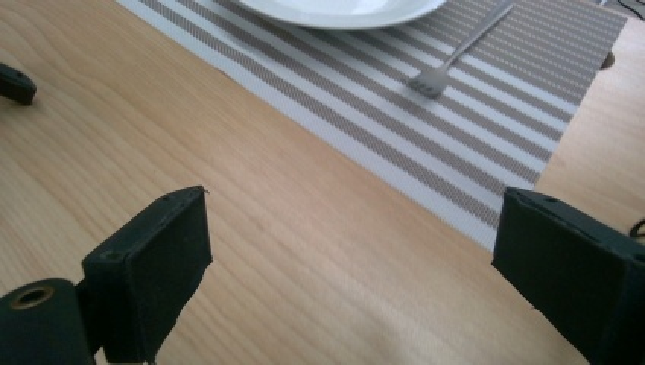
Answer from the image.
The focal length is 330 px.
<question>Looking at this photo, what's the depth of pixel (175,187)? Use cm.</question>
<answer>20.3 centimeters</answer>
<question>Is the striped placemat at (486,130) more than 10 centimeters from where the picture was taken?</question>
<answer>yes</answer>
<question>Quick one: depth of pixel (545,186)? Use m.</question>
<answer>0.210 meters</answer>
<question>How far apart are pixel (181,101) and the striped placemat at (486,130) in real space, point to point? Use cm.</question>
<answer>22.0 centimeters</answer>
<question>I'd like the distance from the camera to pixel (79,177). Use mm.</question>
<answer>206 millimeters</answer>
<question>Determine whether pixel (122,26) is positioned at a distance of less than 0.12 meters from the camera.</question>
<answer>no</answer>
